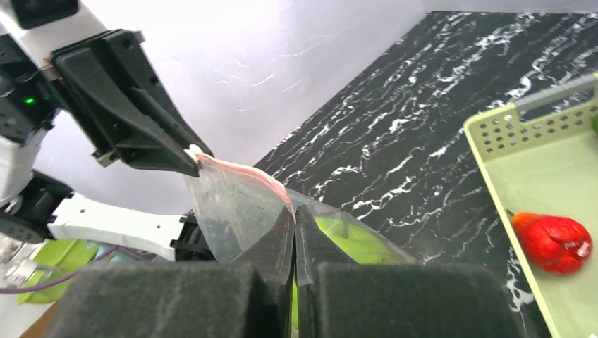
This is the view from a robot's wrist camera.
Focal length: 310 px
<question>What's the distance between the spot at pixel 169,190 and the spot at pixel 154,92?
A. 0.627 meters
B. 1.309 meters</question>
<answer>A</answer>
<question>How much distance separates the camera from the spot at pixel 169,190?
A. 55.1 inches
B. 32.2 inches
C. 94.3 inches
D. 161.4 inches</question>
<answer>B</answer>
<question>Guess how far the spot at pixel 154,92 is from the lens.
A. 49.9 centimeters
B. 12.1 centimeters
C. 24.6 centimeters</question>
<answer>C</answer>
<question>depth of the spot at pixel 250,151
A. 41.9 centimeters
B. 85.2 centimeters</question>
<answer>B</answer>
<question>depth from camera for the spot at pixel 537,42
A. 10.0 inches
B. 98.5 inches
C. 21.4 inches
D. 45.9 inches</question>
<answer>C</answer>
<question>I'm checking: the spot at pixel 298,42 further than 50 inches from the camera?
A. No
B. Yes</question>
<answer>A</answer>
